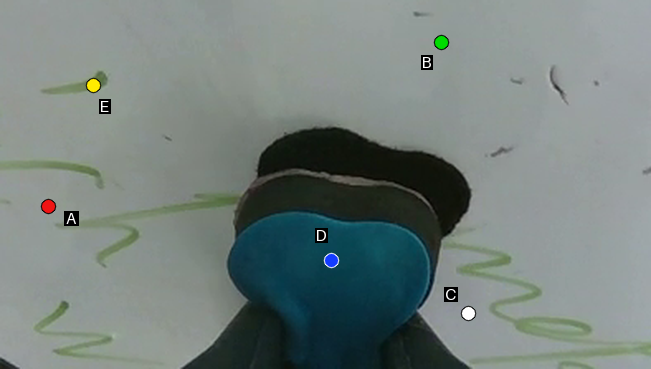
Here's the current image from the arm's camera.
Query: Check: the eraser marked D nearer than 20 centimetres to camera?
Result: yep
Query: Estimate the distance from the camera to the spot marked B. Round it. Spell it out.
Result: ten centimetres
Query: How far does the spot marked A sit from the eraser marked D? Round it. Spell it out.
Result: seven centimetres
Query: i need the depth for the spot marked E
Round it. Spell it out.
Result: twelve centimetres
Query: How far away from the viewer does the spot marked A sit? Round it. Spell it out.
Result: fifteen centimetres
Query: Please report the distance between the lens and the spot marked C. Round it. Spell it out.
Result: fifteen centimetres
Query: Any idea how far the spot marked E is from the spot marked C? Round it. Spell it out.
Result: eight centimetres
